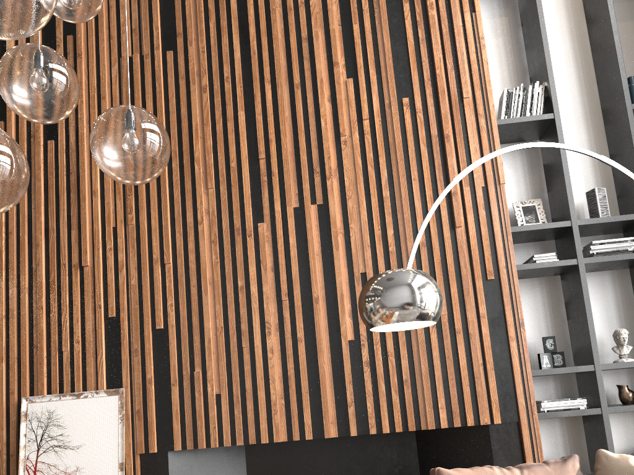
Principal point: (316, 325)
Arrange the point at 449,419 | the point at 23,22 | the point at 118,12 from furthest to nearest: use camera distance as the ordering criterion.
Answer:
the point at 118,12
the point at 449,419
the point at 23,22

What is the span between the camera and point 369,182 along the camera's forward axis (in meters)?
3.79

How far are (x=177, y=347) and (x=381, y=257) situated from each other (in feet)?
5.05

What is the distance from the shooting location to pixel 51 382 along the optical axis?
148 inches

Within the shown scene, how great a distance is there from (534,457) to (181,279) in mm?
2647

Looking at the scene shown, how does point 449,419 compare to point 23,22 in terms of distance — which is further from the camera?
point 449,419

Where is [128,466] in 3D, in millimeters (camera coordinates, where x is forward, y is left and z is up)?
(3639, 1266, -944)

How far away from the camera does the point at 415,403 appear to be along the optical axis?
3579 millimetres

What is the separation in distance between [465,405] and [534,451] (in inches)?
20.4

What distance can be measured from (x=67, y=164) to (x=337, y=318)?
2.31m

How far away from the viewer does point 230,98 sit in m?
3.95

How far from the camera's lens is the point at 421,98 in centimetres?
387

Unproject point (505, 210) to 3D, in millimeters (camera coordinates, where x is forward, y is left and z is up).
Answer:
(3698, -1287, 786)

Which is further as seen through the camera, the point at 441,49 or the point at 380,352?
the point at 441,49

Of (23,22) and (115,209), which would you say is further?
(115,209)

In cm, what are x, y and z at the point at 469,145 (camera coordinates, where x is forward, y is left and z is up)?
(378, -107, 126)

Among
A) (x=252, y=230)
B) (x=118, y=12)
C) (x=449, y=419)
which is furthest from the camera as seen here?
(x=118, y=12)

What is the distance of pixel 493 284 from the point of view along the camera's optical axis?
144 inches

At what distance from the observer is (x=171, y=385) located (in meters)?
3.71

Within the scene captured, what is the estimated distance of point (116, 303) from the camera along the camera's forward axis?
12.5 ft

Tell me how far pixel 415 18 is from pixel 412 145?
3.25ft

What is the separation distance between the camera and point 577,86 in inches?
169

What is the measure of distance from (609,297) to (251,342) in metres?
2.68
